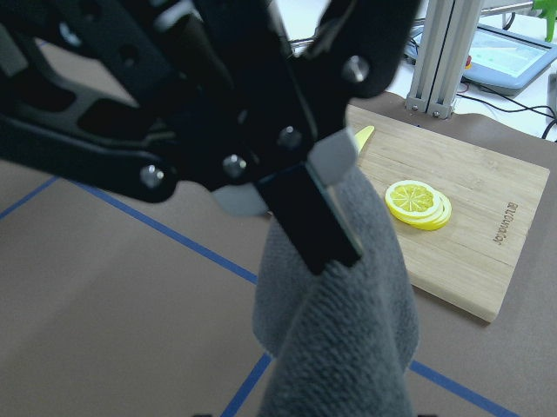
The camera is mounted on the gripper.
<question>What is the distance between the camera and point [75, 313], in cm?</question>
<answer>42.0</answer>
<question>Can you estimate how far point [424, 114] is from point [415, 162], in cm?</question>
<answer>12.6</answer>
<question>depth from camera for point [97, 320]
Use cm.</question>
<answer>41.3</answer>
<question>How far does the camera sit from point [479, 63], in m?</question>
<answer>0.853</answer>
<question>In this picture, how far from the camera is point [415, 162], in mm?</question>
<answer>524</answer>
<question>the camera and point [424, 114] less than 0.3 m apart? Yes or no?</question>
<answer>No</answer>
